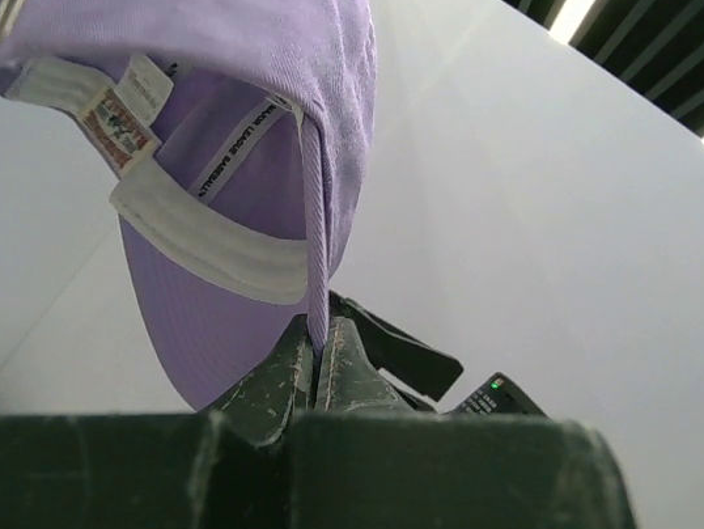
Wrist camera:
How much distance separates the camera from the spot at <452, 119>? Give it in m. -> Around 0.752 m.
Tell me which of the spot at <241, 105> and the spot at <38, 157> sits nearer to the lens. -> The spot at <241, 105>.
What's the z-distance of the spot at <611, 127> from the camera? Give it in m. -> Around 0.730 m.
Let me know the depth of the spot at <632, 299>. Give it in m. -> Around 0.701 m.
